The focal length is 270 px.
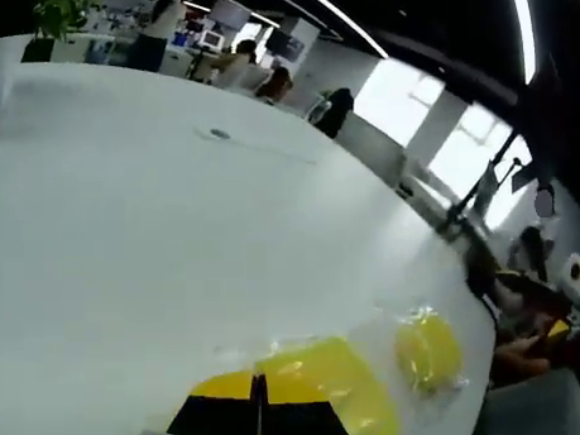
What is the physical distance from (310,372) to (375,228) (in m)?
0.40

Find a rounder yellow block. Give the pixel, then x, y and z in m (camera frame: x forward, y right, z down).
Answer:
[428,349], at (0.202, 0.133, 0.117)

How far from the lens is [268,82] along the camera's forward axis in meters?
2.95

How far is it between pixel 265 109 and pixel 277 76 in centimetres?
235.1

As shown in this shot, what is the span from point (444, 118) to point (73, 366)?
16.675 ft

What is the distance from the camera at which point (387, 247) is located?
440 millimetres

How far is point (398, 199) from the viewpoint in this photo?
0.87 meters

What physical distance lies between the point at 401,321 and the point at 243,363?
21.2 cm

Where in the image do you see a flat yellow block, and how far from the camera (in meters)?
(329, 381), 0.120 meters

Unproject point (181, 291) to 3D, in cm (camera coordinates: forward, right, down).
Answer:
(16.7, -7.4, 5.0)

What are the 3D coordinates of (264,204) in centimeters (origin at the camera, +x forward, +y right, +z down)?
(33.0, -3.1, -1.6)

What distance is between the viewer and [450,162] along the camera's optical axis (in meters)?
3.85

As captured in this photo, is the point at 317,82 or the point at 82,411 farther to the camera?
the point at 317,82

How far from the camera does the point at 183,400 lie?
0.11 meters

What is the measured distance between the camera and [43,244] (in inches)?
4.92

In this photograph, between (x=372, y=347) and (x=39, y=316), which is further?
(x=372, y=347)

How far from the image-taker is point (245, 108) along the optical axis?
2.607 ft

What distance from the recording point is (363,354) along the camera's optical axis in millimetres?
208

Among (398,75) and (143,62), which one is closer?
(143,62)

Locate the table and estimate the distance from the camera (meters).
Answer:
(71, 245), 0.140 meters
